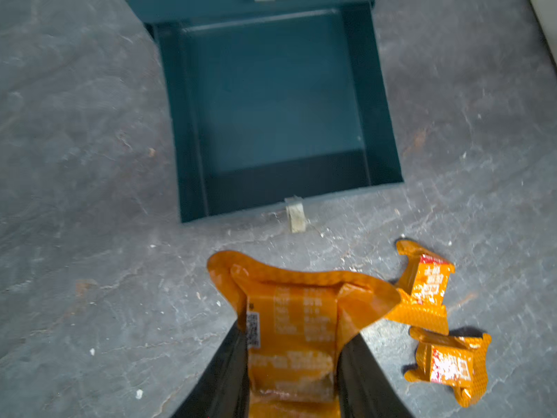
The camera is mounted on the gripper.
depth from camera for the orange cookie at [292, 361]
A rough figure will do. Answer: 8 centimetres.
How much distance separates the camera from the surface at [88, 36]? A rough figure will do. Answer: 26 centimetres.
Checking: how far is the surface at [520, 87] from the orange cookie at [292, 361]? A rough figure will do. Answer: 38 centimetres.
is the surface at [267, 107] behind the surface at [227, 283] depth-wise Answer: Yep.
